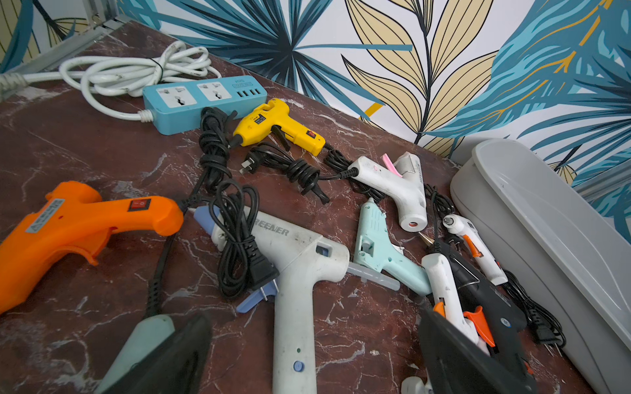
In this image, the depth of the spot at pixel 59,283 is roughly 6.7 inches.
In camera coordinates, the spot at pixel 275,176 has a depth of 12.2 inches.
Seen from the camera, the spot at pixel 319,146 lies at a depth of 13.8 inches.
